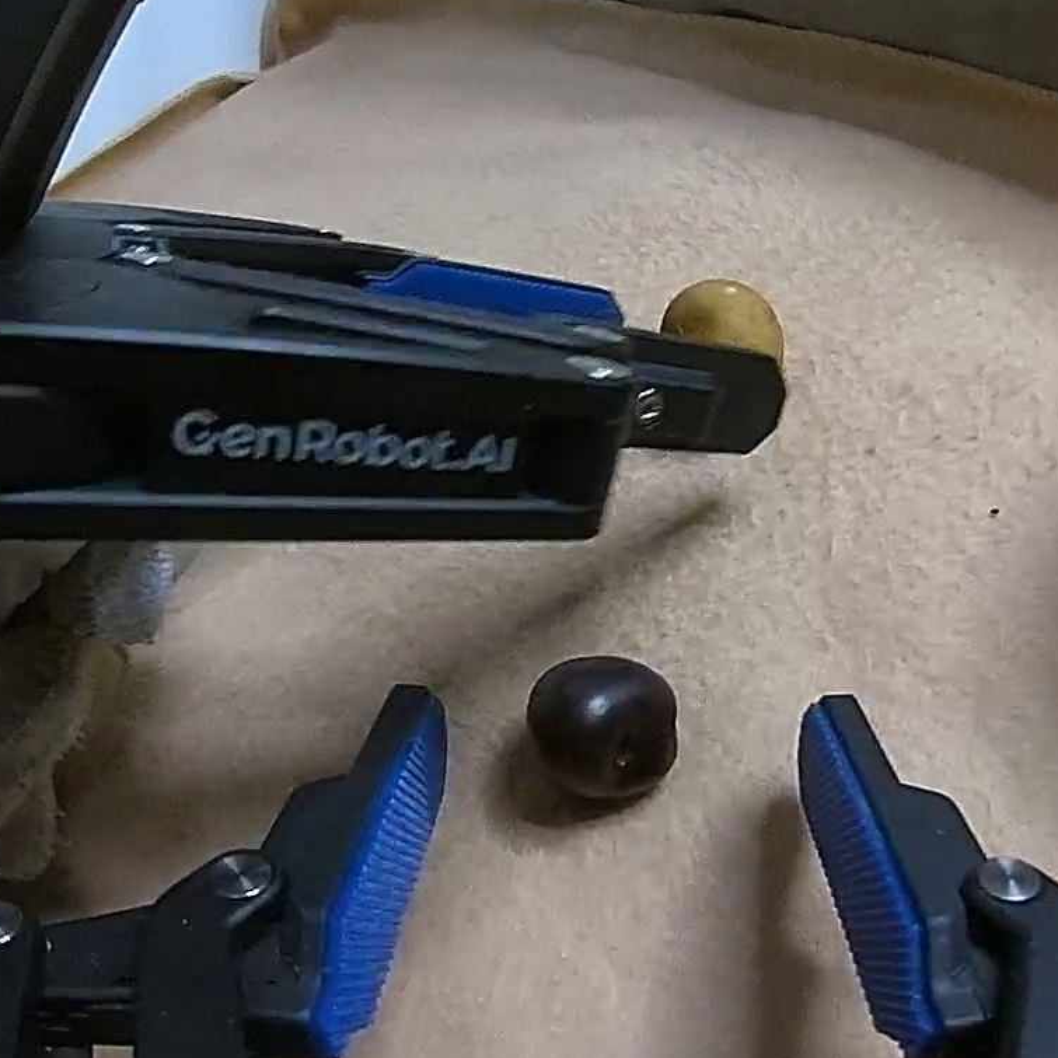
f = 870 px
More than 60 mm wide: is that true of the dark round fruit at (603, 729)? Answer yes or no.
no

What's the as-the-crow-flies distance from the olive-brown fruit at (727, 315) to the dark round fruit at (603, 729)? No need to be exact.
85 mm

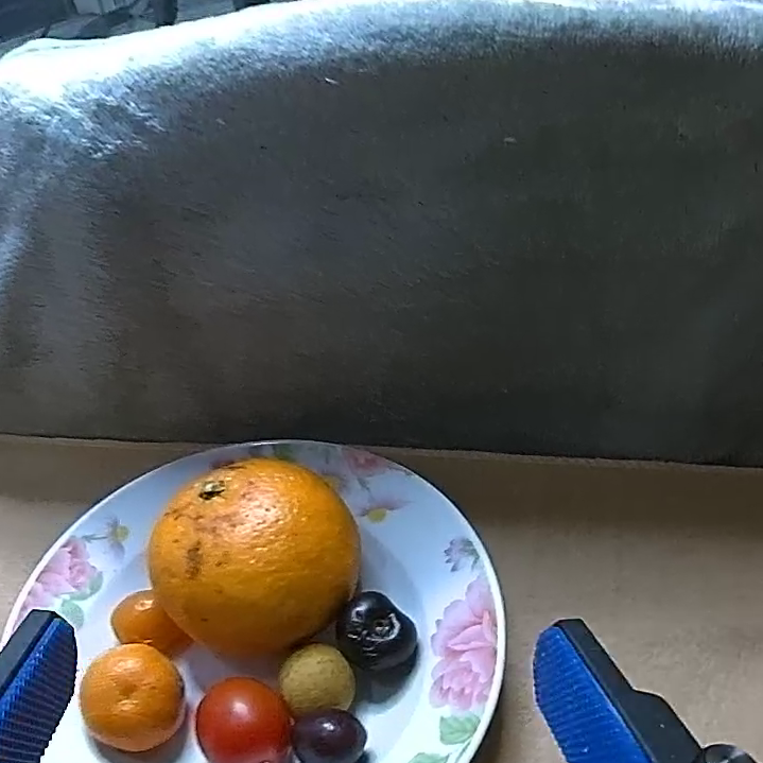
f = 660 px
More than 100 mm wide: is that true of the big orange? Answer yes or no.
no

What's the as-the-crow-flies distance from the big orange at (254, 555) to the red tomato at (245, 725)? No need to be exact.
52 mm

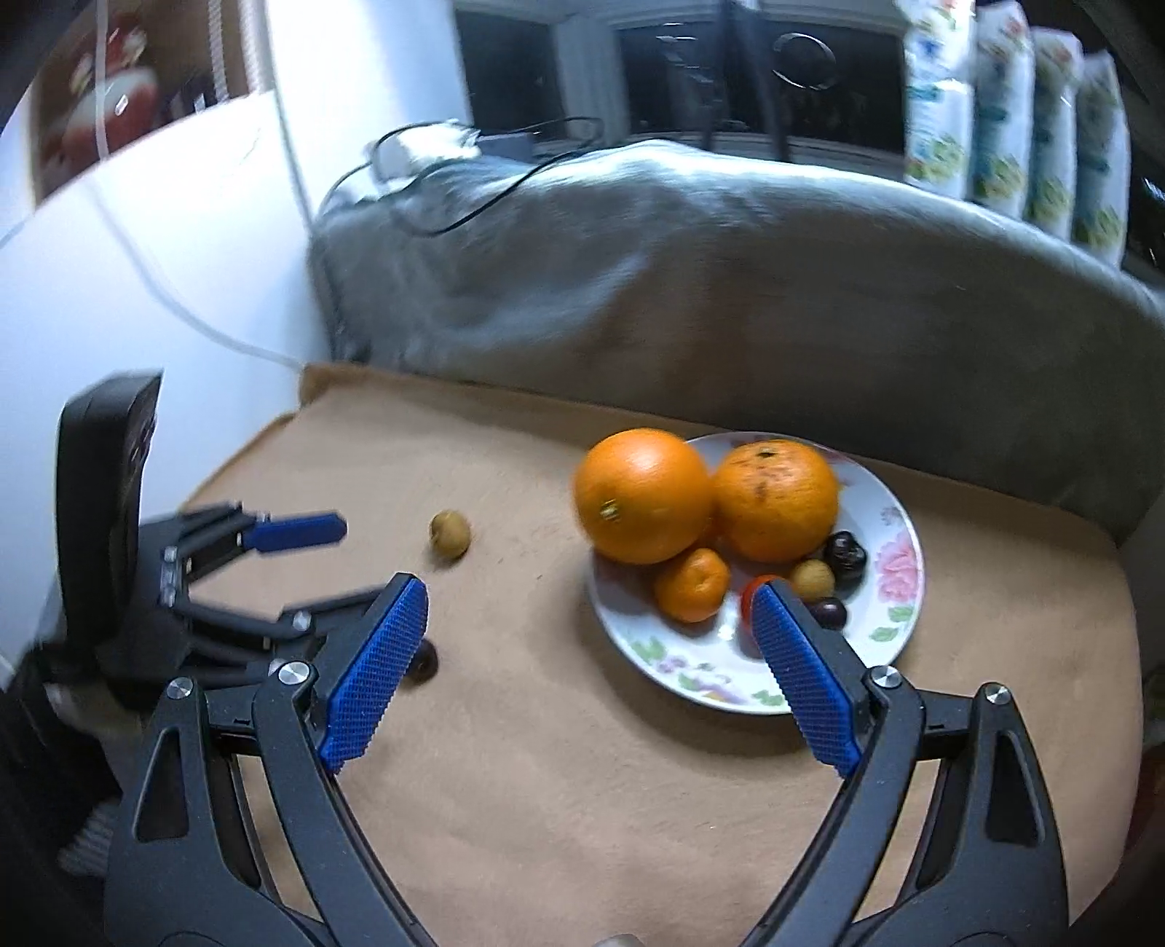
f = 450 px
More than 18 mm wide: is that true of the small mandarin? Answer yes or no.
yes

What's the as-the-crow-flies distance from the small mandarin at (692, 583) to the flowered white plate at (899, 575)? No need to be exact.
112 mm

